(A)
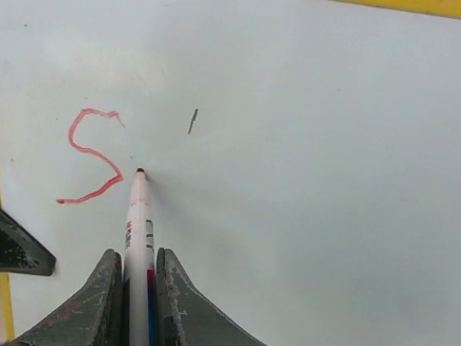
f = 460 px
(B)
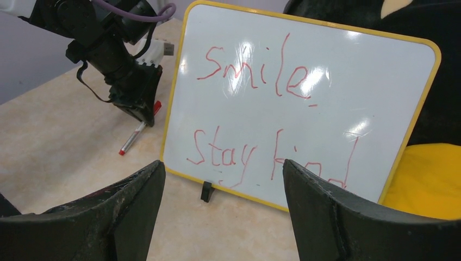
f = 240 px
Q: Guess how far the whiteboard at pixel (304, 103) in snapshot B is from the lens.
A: 13.2 inches
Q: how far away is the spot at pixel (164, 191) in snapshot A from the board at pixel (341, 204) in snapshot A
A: 2.9 inches
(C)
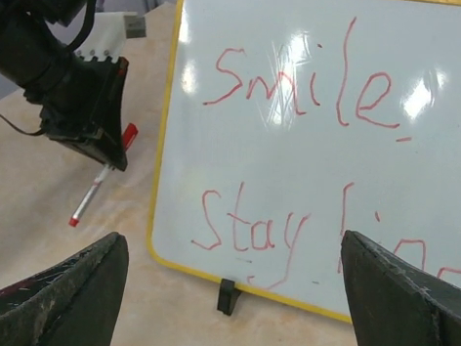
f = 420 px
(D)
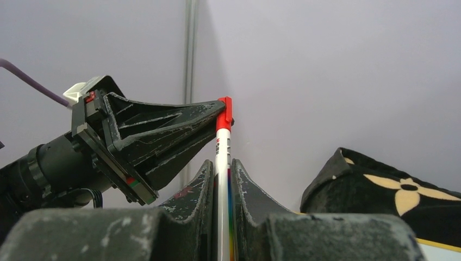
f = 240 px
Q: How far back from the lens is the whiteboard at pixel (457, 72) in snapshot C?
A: 12.5 inches
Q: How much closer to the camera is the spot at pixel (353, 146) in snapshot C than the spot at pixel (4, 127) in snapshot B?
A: 5.6 inches
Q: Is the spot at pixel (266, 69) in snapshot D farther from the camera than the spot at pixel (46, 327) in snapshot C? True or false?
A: True
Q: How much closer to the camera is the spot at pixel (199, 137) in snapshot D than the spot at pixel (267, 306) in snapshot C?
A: 9.1 inches
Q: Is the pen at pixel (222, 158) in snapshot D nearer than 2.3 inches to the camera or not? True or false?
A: False
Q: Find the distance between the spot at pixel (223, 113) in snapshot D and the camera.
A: 7.1 inches
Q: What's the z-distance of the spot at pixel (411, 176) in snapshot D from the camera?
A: 23.5 inches
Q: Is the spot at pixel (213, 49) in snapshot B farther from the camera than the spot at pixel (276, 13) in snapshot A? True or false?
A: True
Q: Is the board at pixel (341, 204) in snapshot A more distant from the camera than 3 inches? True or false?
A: True
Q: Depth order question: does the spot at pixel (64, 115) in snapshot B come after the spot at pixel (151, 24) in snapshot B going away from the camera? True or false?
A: True
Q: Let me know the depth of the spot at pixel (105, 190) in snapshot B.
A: 3.7 inches
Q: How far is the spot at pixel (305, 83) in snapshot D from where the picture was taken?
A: 27.8 inches
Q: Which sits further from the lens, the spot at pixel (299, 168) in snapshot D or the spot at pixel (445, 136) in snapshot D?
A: The spot at pixel (299, 168) in snapshot D
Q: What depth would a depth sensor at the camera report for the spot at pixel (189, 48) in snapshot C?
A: 15.3 inches
